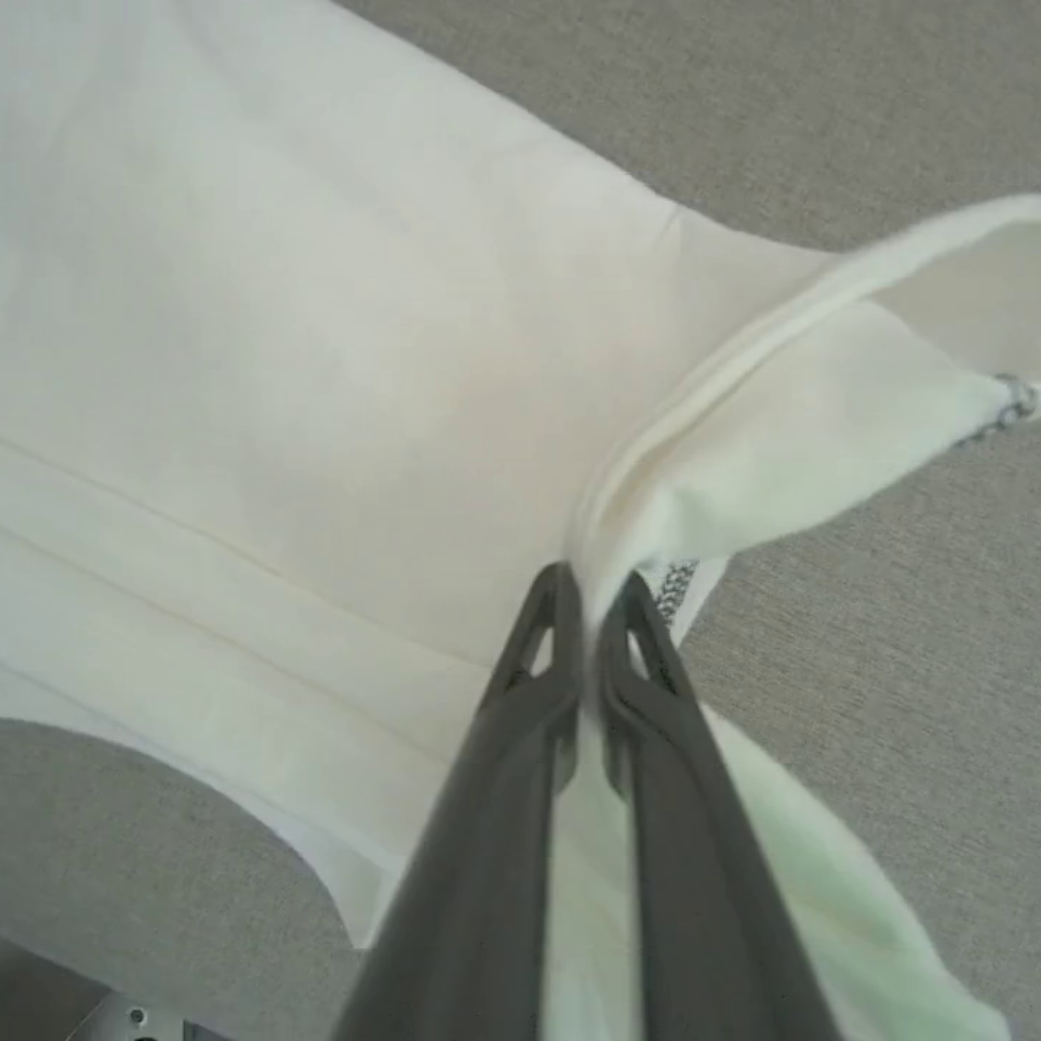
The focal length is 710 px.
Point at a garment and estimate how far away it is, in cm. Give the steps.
Position in the image: (180, 341)
Opposite edges: (255, 814), (452, 69)
Span in the image = sqrt((452 - 255)**2 + (814 - 69)**2) = 771 px
Actual span ~ 20.0 cm
Depth = focal length * actual span / span in the image = 710 * 20.0 / 771 = 18.4 cm
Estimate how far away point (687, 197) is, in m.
0.194
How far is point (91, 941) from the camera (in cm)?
18.5
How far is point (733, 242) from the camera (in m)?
0.187
